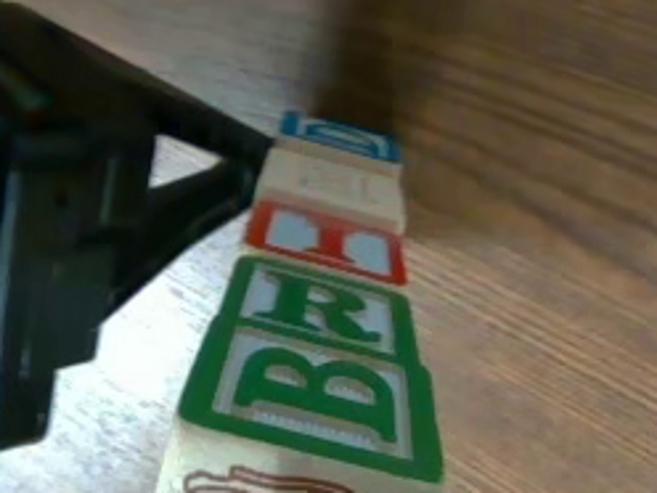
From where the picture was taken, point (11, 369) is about 15 cm away.
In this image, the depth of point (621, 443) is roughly 21 cm.
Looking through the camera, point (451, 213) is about 22 cm away.
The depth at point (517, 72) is 21 cm.
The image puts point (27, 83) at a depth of 15 cm.
